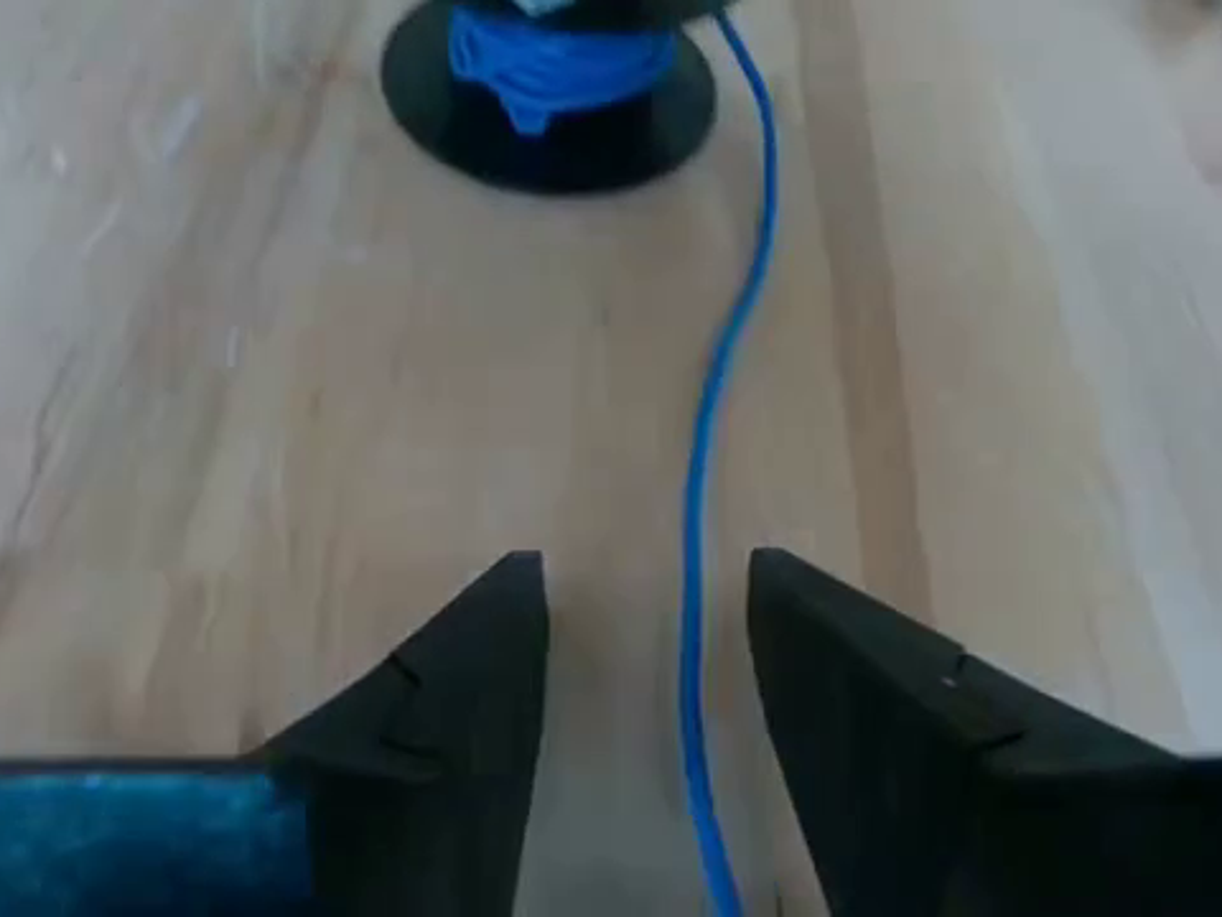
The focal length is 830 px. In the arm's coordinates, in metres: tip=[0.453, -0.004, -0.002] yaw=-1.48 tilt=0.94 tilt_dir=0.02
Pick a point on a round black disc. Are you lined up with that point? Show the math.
Round black disc: pixel (612, 149)
Going straight down, the gripper lands at: (643, 605)
Offset right in the picture ≈ -0.003 m
Offset up in the picture ≈ 0.085 m
Picture right, in the arm's axes = (cos(yaw), sin(yaw)) = (cos(-1.48), sin(-1.48)) = (0.091, -0.996)
Picture up, in the arm's axes = (-sin(yaw), cos(yaw)) = (0.996, 0.091)
Move = offset right * picture right + offset up * picture up = -0.003 * (0.091, -0.996) + 0.085 * (0.996, 0.091) = (0.084, 0.011) m
Target = tip + move = (0.453, -0.004) + (0.084, 0.011) = (0.537, 0.007) m
Distance to move = sqrt(0.084^2 + 0.011^2) = 0.085 m
Lined up (within 0.02 m)? 0.085 >= 0.02, so no
